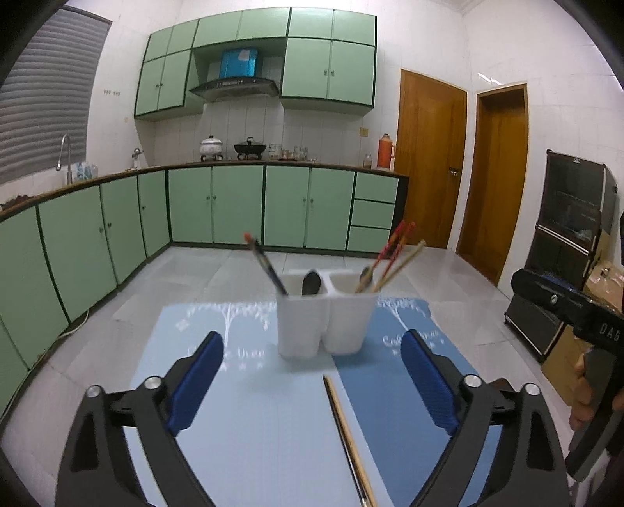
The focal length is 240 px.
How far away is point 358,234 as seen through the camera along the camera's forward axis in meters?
2.036

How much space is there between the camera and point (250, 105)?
2000 mm

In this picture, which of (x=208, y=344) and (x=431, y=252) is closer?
(x=208, y=344)

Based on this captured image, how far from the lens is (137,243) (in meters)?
1.480

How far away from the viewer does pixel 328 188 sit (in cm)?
186.9

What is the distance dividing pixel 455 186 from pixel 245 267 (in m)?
2.469

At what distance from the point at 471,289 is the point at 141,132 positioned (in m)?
3.585

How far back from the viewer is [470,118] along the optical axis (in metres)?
1.941

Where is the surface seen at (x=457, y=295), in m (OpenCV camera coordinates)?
(1.150, 0.235, 1.629)

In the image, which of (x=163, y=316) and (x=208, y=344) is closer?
(x=208, y=344)

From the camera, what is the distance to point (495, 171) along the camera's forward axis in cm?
190.9

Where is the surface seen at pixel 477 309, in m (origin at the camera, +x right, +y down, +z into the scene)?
(1.231, 0.326, 1.449)

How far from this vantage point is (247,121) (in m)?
2.068

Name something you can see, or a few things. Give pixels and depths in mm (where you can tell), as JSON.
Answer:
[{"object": "blue mat", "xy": [254, 429], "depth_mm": 239}, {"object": "dark cabinet", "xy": [565, 254]}, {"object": "dark red-tipped stick", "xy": [265, 261], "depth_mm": 261}, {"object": "black spoon", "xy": [311, 282], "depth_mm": 369}, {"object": "white two-compartment utensil holder", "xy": [325, 319], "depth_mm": 345}]

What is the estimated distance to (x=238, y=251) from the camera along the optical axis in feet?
6.773

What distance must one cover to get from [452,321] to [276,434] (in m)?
1.440

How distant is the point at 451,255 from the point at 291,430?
281.2 centimetres

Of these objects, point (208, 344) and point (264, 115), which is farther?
point (264, 115)
